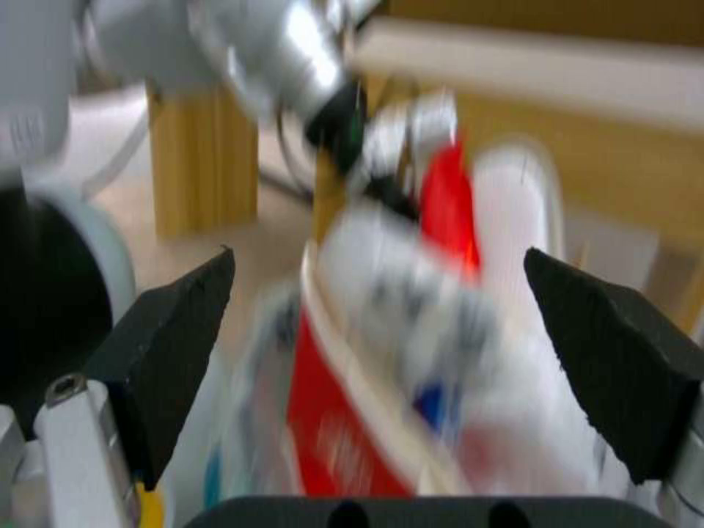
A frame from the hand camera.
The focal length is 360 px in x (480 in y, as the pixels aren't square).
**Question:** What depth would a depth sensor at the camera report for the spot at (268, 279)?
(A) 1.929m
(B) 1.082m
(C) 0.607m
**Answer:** B

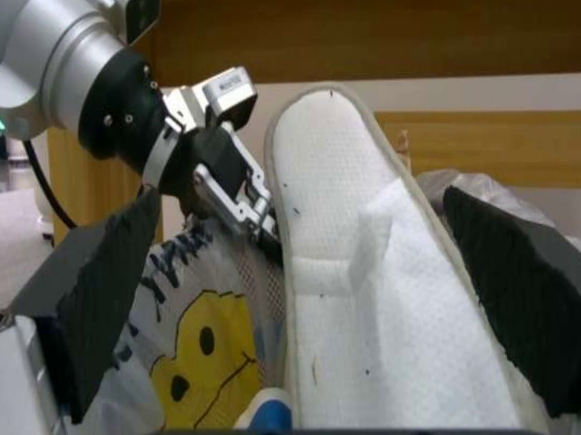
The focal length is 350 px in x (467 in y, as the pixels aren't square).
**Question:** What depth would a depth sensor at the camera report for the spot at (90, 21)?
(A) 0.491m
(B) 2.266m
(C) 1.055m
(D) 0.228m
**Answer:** D

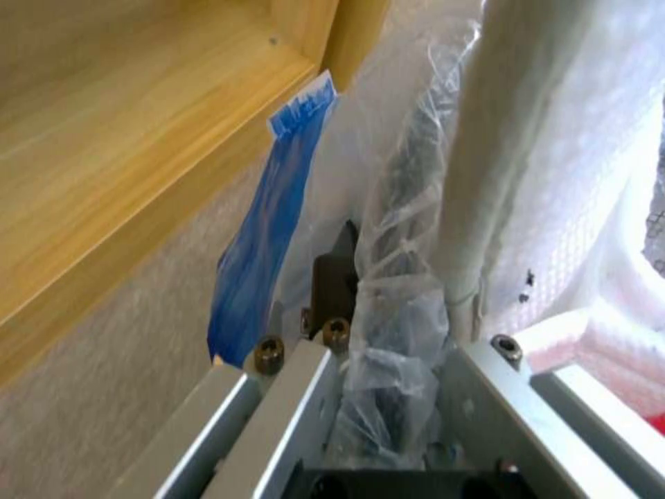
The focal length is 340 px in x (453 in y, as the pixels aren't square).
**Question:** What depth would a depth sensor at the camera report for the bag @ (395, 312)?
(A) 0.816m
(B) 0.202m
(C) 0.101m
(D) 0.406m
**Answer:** C

